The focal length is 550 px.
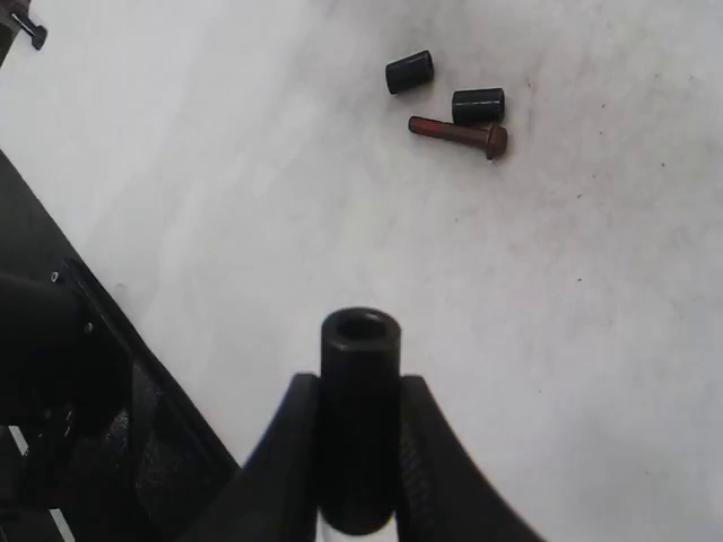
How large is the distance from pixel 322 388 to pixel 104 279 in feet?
1.388

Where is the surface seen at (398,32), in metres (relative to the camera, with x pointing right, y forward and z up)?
(0.021, 0.386, 0.149)

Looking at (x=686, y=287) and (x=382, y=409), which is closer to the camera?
(x=382, y=409)

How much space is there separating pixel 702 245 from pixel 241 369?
0.973 feet

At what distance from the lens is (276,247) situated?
1.316ft

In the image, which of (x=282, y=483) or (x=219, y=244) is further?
(x=219, y=244)

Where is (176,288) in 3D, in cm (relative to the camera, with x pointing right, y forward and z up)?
(-14.9, 43.7, -3.2)

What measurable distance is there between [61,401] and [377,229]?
0.286m

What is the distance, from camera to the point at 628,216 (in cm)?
29.0

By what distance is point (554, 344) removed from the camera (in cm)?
29.2

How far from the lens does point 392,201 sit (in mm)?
360

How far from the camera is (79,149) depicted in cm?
50.6

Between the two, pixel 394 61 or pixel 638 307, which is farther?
pixel 394 61

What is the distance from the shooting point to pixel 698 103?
0.939ft

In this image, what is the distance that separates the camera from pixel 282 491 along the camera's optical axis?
74 millimetres

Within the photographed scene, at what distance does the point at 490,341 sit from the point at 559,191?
9.2 centimetres

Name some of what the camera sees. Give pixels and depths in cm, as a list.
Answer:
- black sleeve (362, 351): 9.9 cm

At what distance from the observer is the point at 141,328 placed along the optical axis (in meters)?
0.446
